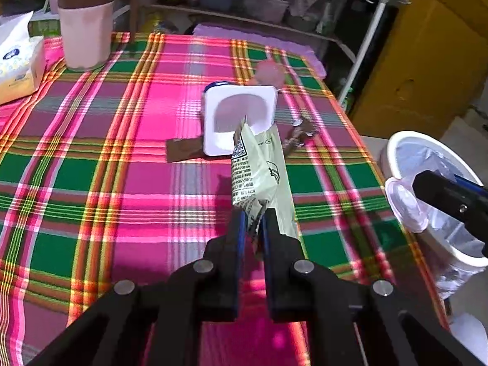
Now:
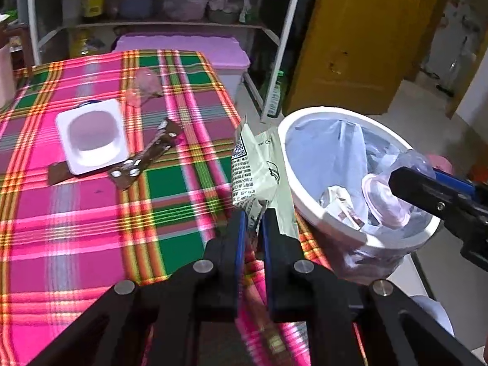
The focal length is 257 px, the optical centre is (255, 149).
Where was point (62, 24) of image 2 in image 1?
[139, 1]
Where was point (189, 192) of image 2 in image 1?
[325, 192]
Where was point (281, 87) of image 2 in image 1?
[348, 103]
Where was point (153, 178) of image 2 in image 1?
[291, 173]
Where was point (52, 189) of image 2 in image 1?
[174, 167]
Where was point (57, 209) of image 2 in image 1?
[183, 190]
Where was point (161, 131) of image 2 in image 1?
[298, 128]
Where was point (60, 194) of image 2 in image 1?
[185, 173]
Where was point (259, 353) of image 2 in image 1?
hidden
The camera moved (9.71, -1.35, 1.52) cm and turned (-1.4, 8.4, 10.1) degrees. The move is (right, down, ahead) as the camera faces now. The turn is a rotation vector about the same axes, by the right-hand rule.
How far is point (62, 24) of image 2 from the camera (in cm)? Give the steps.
Same point in image 1: (139, 1)
Lens distortion: too large to triangulate
Estimated depth ≈ 81.5 cm
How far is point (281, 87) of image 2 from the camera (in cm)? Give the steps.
Same point in image 1: (348, 103)
Lens distortion: too large to triangulate
Estimated depth ≈ 117.4 cm
